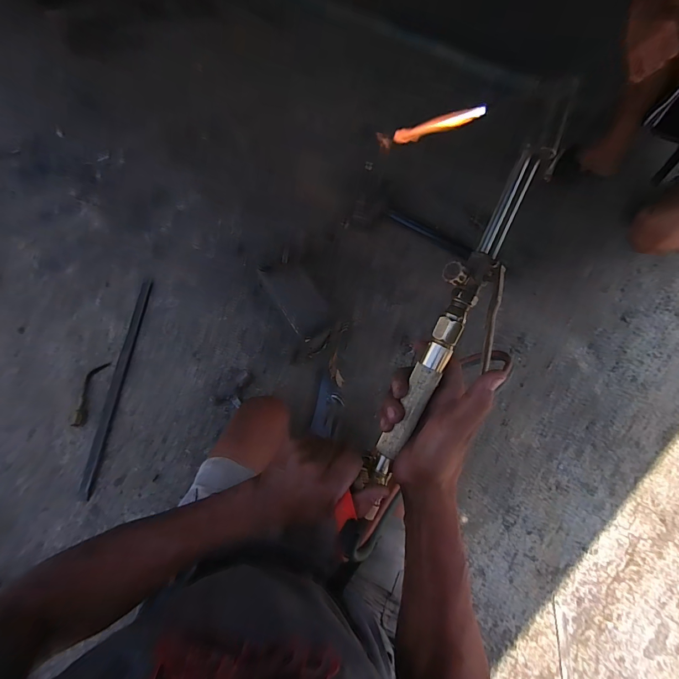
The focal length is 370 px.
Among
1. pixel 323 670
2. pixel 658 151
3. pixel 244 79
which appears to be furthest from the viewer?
pixel 244 79

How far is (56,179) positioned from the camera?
3.501 ft

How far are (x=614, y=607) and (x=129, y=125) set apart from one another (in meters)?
1.74

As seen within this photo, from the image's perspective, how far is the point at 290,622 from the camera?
0.33 metres

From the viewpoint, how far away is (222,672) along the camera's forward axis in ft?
0.84

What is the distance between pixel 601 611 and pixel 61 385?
4.228 ft

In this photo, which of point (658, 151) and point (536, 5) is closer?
point (658, 151)

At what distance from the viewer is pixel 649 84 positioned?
0.89 meters

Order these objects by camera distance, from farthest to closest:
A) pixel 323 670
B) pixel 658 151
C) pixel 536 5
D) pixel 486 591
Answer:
pixel 536 5
pixel 658 151
pixel 486 591
pixel 323 670

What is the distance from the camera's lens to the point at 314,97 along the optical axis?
3.612 ft

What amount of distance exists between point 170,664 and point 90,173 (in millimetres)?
1230

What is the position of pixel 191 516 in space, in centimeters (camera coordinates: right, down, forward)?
(-15.2, 18.1, 38.3)

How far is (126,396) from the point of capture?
34.45 inches

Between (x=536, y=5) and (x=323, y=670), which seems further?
(x=536, y=5)

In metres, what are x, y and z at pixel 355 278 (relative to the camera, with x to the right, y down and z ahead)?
(0.042, -0.163, 0.996)

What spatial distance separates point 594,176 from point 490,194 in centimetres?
30.2

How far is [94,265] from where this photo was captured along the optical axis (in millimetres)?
978

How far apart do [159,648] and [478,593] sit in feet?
2.39

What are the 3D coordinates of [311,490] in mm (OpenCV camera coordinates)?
(-27, 143, 354)

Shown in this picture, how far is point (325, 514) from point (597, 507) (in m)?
0.79

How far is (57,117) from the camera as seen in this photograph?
3.629ft

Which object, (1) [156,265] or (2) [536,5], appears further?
(2) [536,5]

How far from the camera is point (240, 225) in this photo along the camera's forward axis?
103.6 centimetres
